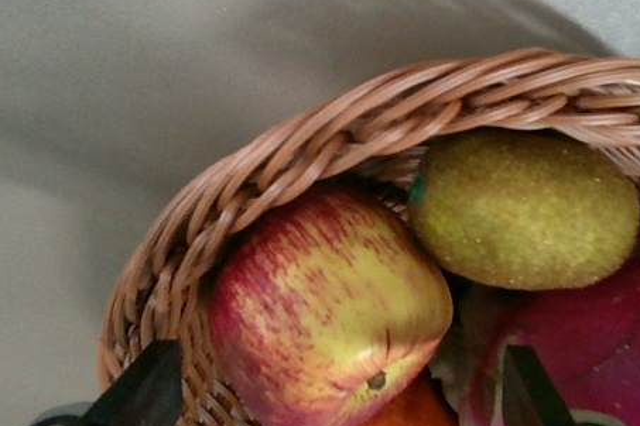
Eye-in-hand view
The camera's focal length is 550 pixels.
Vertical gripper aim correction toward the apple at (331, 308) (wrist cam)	up
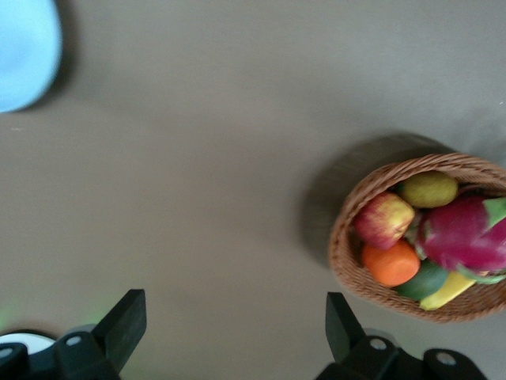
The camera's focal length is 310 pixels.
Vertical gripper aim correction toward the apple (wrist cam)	up
